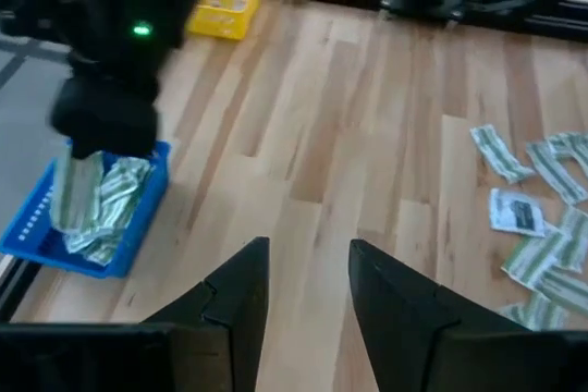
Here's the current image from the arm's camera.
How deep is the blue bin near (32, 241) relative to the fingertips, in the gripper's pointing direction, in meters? 0.215 m
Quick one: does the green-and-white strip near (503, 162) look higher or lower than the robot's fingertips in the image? higher
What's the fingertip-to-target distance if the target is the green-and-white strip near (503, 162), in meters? 0.425 m
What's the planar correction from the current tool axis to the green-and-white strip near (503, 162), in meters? 0.264 m to the right / 0.051 m down
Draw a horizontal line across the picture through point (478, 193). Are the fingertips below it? yes
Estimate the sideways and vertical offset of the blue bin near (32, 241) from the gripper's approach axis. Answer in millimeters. 260 mm to the left / 103 mm down
